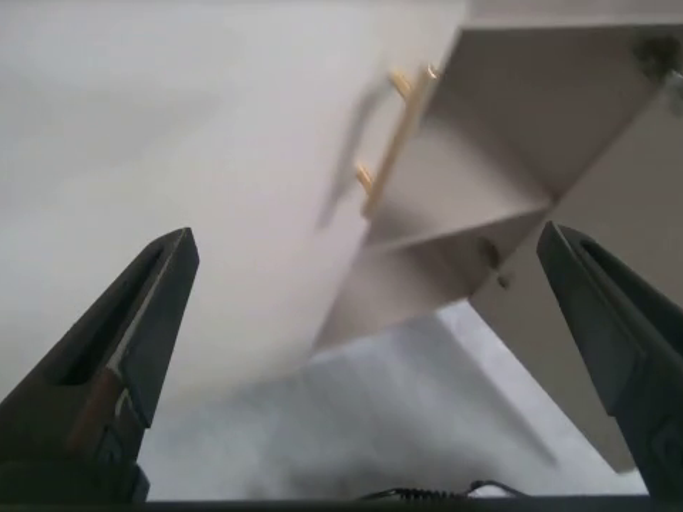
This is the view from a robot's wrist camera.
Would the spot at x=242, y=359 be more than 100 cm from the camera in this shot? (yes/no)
No.

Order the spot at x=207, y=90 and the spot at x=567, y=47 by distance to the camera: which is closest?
The spot at x=207, y=90 is closer.

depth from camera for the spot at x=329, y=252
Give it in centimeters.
The spot at x=329, y=252 sits about 47.6 cm away.

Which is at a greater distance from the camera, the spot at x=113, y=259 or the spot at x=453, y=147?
Farther: the spot at x=453, y=147

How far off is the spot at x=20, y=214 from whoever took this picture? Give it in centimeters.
22.9 cm, roughly.

